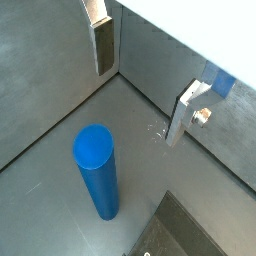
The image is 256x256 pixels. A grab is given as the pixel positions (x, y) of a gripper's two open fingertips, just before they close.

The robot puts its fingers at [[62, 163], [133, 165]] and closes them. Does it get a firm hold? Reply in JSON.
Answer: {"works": true}

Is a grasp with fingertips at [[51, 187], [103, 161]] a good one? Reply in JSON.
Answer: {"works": false, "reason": "finger_hits_object"}

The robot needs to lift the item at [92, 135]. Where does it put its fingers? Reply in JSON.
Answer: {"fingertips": [[70, 176], [123, 152]]}

